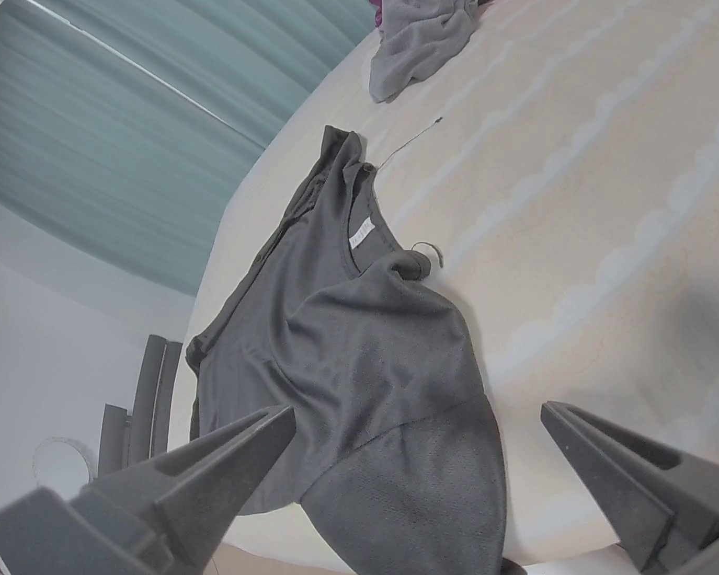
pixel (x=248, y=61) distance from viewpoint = 113.8 cm
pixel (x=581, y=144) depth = 12.0 cm
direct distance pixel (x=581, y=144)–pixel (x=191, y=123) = 190.7 cm
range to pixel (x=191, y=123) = 135.3 cm
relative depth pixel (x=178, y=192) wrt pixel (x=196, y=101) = 44.2 cm
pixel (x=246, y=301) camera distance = 45.7 cm
